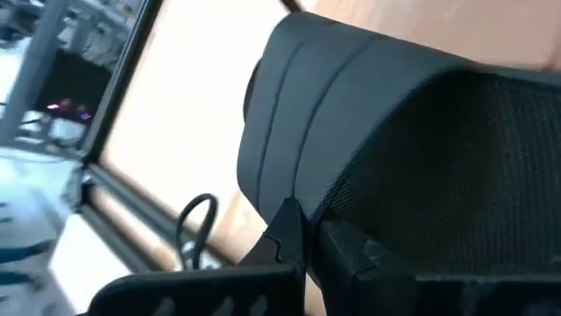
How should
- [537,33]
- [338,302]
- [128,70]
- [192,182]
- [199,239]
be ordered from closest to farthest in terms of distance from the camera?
[338,302] < [537,33] < [199,239] < [192,182] < [128,70]

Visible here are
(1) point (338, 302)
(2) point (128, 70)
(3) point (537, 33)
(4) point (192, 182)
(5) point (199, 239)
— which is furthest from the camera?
(2) point (128, 70)

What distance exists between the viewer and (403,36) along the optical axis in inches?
8.87

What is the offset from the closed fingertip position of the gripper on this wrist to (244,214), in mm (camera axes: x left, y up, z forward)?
(45, -31, 155)

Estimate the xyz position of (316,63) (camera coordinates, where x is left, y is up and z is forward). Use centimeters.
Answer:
(-1.2, 3.5, 10.1)

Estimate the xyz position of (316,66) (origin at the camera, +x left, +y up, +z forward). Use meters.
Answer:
(-0.012, 0.034, 0.101)

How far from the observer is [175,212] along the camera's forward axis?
12.23 inches

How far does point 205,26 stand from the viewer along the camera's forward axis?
359 mm

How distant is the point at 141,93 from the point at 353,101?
1.277ft

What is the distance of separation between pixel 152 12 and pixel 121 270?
0.369m

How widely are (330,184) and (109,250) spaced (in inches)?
13.28

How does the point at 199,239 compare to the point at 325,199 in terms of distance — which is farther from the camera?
the point at 199,239

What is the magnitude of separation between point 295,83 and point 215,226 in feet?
0.684

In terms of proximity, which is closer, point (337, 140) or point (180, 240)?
point (337, 140)

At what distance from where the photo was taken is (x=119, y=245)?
0.321 metres

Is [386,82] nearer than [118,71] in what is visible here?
Yes

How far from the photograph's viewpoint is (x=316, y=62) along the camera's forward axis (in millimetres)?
101

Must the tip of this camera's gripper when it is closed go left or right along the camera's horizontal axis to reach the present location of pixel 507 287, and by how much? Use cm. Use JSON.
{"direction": "right", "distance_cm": 1.7}

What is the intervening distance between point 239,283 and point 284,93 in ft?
0.286

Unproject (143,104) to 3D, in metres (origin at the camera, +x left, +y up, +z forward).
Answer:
(0.193, 0.077, 0.390)

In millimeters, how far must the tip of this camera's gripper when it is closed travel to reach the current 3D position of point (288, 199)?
11

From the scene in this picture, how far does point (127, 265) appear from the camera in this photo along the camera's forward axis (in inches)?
12.04

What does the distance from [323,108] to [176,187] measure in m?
0.264

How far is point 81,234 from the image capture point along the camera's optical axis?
366 millimetres

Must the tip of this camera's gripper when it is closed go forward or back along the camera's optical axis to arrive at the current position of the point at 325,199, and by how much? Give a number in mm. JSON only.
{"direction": "back", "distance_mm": 22}

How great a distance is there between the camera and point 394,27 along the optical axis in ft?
0.758

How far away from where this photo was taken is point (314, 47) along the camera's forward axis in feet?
0.341
